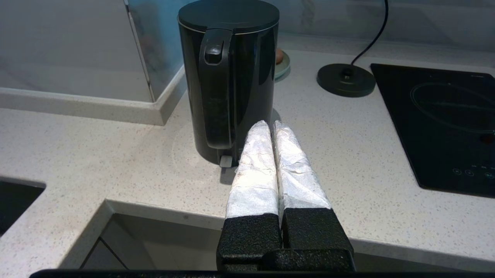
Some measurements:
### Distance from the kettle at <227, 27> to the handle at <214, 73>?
It comes to 6.3 cm.

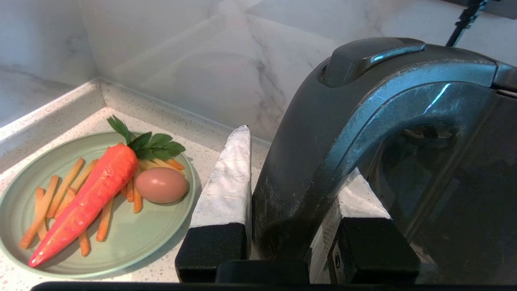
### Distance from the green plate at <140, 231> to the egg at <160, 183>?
It comes to 6.0 cm.

